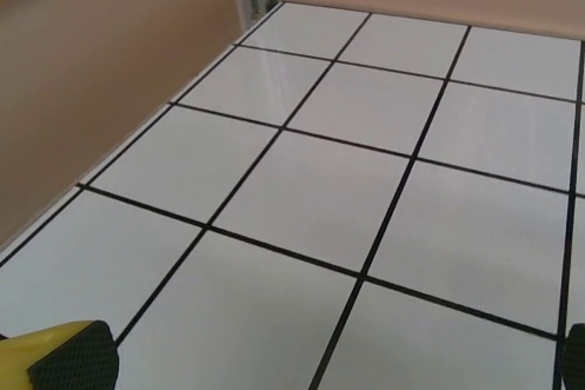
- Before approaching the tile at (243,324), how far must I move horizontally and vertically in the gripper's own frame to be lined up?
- It's 0.048 meters to the left and 0.100 meters down.
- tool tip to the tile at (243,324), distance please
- The tile at (243,324) is 0.155 meters away.
